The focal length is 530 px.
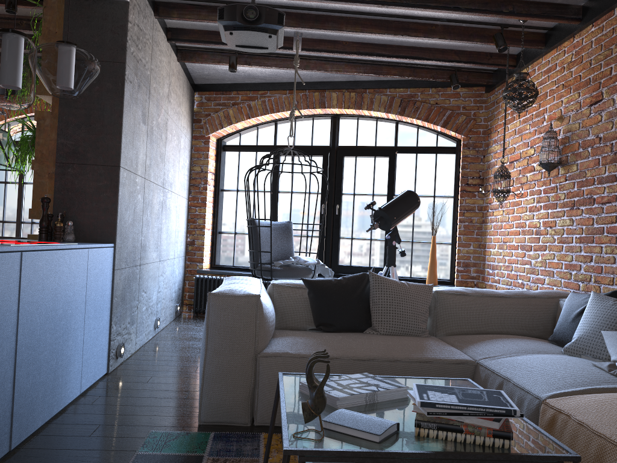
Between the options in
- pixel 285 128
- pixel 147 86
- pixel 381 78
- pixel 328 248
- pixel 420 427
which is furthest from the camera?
pixel 285 128

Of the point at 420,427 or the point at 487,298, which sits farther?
the point at 487,298

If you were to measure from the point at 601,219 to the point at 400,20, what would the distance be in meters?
2.15

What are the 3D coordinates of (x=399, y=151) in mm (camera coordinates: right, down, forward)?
(1036, -959, 6105)

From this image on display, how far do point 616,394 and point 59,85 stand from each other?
3.03m

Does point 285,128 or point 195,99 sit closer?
point 195,99

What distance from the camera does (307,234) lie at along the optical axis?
20.8 ft

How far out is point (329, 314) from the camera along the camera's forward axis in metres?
3.15

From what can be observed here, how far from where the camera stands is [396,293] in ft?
10.4

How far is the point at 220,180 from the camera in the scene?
6.57m

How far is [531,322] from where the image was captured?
11.2ft

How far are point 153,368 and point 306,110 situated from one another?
3.53m

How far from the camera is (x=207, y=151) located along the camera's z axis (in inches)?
250

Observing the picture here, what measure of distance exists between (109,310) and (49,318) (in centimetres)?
95

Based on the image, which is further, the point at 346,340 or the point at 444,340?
the point at 444,340

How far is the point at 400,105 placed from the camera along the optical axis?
5.83m

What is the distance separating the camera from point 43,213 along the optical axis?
3262 mm

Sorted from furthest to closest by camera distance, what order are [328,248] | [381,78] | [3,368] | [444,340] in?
[328,248] → [381,78] → [444,340] → [3,368]

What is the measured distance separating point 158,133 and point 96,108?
3.59 feet

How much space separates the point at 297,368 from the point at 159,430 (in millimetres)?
703

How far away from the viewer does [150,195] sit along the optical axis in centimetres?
434

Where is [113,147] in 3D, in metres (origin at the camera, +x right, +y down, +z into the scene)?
(-1.26, -0.56, 3.45)

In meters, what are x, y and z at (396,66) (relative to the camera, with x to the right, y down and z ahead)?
(0.88, -1.69, 5.34)
